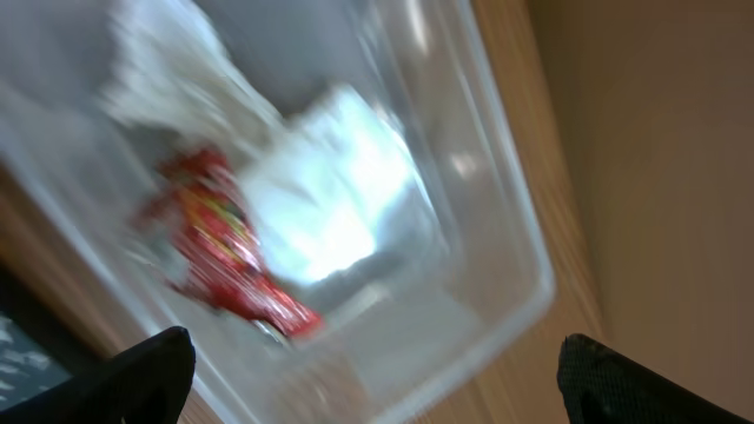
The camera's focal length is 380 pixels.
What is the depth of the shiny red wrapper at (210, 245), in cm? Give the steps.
True size ~ 10.0 cm
Opposite edges: (163, 165), (255, 320)
Size in pixels = sqrt((255 - 163)**2 + (320 - 165)**2) = 180 px
Distance = focal length * true size / size in pixels = 380 * 10.0 / 180 = 21.1 cm
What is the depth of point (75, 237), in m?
0.222
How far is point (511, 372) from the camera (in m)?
0.383
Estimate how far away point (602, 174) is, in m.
0.325
